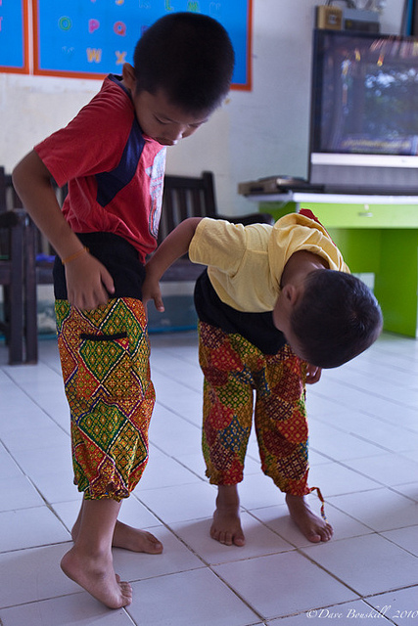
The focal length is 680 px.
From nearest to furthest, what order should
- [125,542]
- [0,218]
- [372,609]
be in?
[372,609] → [125,542] → [0,218]

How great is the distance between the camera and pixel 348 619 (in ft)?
3.47

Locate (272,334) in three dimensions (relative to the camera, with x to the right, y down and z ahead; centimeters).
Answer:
(13, 4, 134)

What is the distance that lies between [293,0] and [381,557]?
3438 millimetres

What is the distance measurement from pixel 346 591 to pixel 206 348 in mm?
524

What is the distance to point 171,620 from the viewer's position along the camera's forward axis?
105 cm

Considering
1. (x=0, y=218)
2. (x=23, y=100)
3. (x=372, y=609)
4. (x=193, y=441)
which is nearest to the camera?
(x=372, y=609)

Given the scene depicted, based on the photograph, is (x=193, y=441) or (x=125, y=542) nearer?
(x=125, y=542)

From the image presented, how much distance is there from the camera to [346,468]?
1.75m

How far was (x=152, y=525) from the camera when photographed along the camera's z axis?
1.39 metres

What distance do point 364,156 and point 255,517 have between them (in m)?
2.61

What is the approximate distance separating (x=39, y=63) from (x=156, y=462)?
2.44 meters

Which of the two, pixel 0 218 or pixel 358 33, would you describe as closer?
pixel 0 218

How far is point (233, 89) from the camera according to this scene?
3816mm

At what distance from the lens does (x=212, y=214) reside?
141 inches

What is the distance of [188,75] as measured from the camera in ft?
3.26

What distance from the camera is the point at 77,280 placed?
40.4 inches

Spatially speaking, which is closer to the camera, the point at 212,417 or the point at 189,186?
the point at 212,417

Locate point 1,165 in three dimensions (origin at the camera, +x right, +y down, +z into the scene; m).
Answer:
(-1.04, -0.74, 3.40)

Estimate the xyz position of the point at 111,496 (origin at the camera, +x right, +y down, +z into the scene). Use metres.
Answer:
(-0.16, 0.29, 1.08)

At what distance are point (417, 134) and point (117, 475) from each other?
3158mm

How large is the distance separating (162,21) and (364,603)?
98 cm

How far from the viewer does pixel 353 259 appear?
4.04 meters
